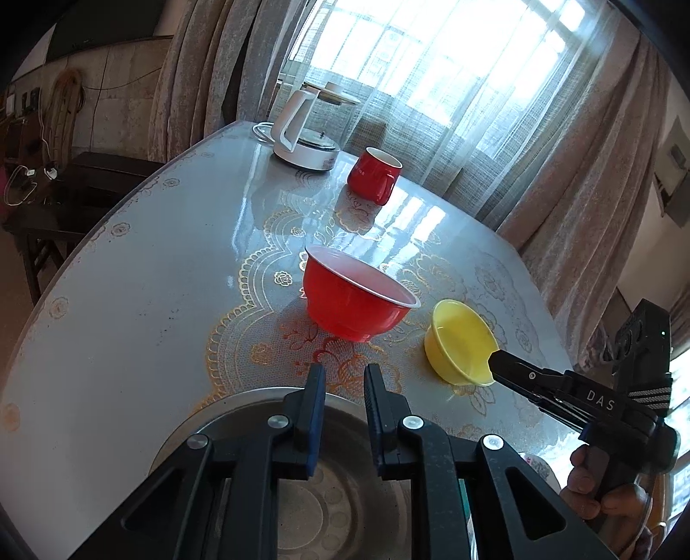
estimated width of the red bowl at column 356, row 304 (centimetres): 9
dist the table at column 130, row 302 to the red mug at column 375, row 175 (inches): 17
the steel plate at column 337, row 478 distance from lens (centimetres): 17
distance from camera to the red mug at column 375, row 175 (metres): 0.44
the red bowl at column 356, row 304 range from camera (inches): 8
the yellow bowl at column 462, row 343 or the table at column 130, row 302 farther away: yellow bowl
